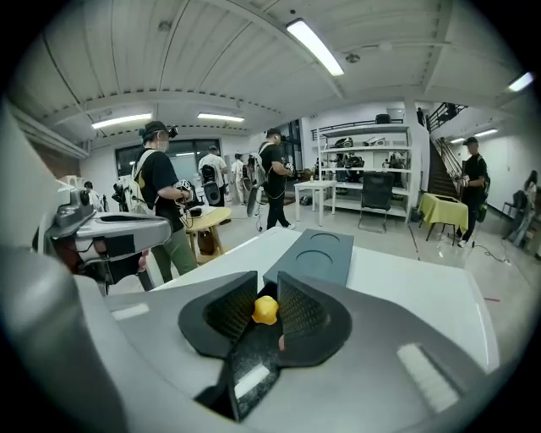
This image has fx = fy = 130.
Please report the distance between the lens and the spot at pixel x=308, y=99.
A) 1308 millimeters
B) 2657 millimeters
B
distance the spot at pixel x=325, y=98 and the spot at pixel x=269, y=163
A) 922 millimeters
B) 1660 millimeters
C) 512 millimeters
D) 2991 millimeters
D
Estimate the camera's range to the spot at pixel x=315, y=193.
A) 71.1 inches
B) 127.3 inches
B
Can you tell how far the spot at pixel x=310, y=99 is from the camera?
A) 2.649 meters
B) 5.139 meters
A
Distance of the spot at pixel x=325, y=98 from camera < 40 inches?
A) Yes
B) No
B
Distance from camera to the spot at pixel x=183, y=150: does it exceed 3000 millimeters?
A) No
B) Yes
B
